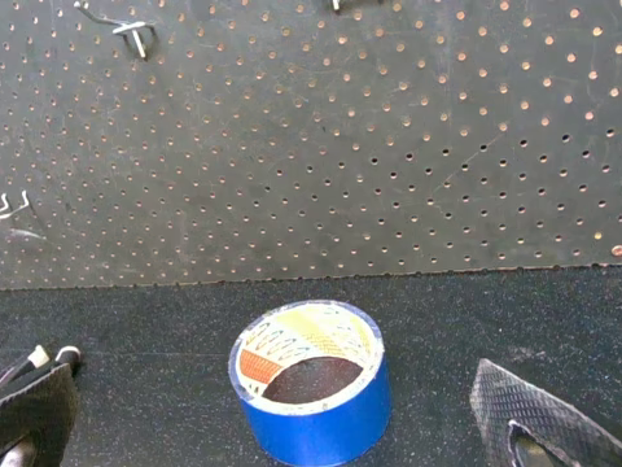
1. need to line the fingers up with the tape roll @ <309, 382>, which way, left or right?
right
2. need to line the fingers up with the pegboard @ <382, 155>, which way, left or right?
right
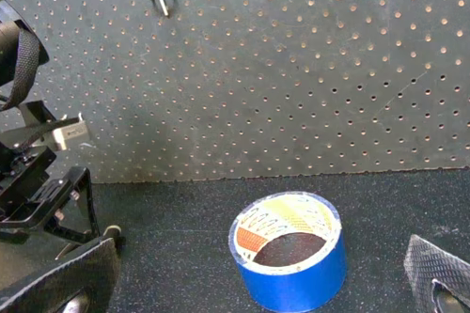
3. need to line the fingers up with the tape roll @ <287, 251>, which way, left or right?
right
